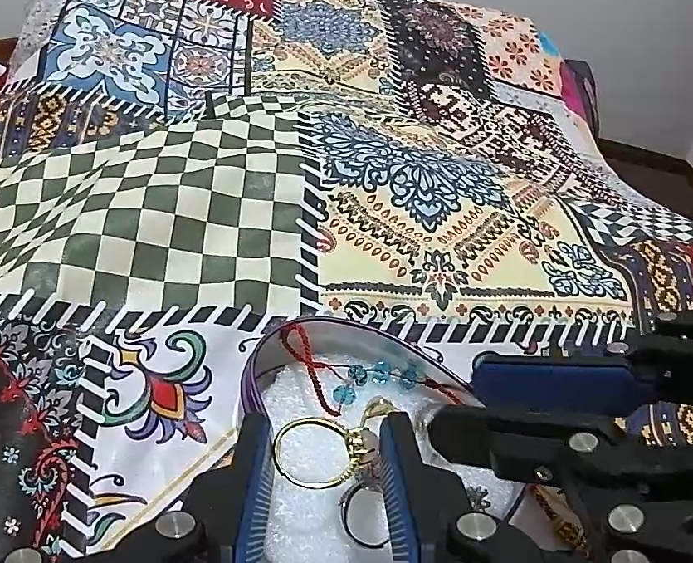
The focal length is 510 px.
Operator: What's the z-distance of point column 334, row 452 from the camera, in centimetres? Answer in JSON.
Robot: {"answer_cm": 15.3}
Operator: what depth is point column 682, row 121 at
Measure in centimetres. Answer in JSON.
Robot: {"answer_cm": 176.8}
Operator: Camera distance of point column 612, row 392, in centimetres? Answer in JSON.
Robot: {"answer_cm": 13.2}
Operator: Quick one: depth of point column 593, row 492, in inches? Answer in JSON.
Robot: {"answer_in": 3.5}
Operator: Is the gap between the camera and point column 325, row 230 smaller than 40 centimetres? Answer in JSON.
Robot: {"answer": true}
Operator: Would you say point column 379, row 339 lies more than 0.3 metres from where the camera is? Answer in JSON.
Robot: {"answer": false}
